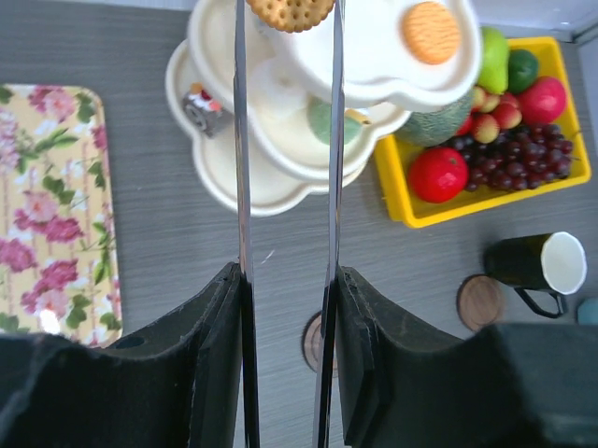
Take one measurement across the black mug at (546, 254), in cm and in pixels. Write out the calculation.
Physical span ≈ 11.2 cm
Opposite edges: (517, 292), (564, 232)
Span in pixels = √((564 − 517)² + (292 − 232)²) = 76 px
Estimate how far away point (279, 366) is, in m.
0.46
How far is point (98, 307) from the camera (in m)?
0.40
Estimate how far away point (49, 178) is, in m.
0.40
